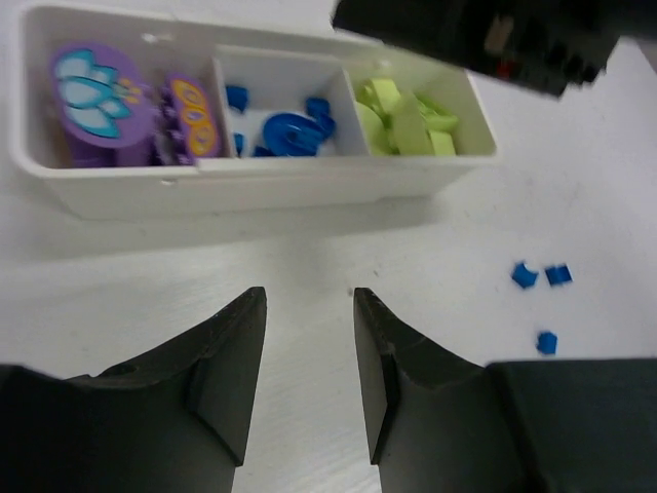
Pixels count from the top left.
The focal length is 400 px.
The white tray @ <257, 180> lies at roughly 21.1 centimetres from the camera.
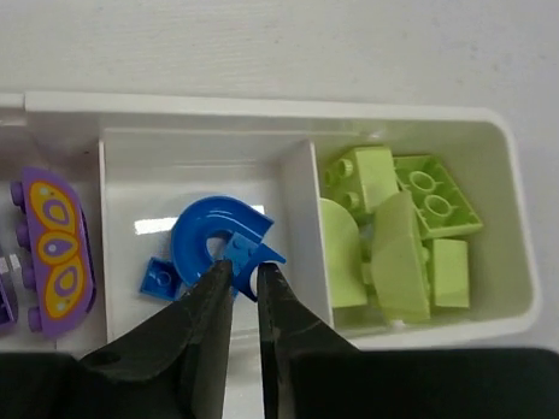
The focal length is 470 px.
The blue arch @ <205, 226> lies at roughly 20.4 centimetres from the camera.
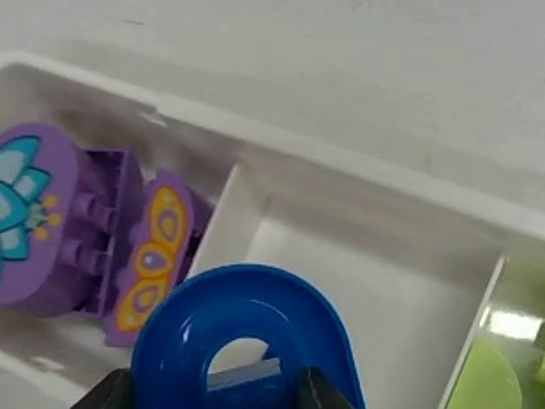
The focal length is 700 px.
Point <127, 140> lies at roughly 26.1 centimetres from the camera.
